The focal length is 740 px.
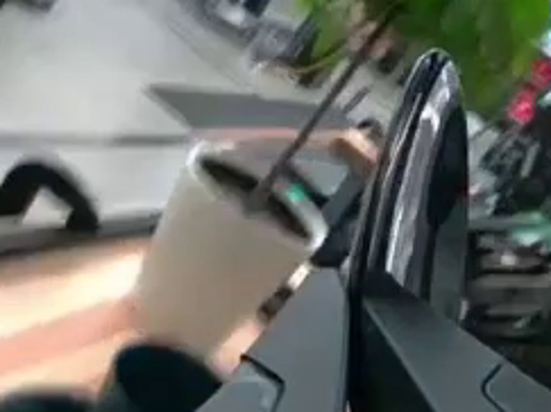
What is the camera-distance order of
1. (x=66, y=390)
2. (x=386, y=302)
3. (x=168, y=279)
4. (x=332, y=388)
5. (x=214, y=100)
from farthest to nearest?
(x=214, y=100) → (x=168, y=279) → (x=66, y=390) → (x=386, y=302) → (x=332, y=388)

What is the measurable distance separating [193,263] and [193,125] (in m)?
3.266

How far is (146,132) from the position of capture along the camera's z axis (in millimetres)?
3373

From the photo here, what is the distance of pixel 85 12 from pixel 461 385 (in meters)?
4.579

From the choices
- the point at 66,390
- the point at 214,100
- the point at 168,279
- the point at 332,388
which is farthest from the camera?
the point at 214,100

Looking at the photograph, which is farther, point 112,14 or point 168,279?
point 112,14

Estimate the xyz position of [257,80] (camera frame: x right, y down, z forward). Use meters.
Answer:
(-0.126, -0.906, 5.264)

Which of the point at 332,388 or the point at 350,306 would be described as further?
the point at 350,306

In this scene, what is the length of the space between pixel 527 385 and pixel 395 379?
14mm

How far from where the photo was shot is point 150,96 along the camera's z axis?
3823 millimetres

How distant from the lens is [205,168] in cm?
63.1

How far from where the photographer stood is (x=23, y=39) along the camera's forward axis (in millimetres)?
3410

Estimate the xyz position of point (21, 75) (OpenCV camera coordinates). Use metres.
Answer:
(-1.065, -0.550, 3.103)

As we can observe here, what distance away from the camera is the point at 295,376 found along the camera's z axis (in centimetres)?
7.2

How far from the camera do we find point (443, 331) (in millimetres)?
83

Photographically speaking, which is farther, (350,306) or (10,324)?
(10,324)

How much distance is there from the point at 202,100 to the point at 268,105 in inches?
32.32

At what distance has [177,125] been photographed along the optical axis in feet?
12.039

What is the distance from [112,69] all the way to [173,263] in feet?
11.093

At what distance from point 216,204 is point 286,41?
5.336 metres

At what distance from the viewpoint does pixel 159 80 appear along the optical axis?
4102 mm

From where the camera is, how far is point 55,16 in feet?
13.008

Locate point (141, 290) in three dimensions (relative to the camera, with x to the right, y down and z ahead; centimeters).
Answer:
(-11.2, 7.1, 62.7)
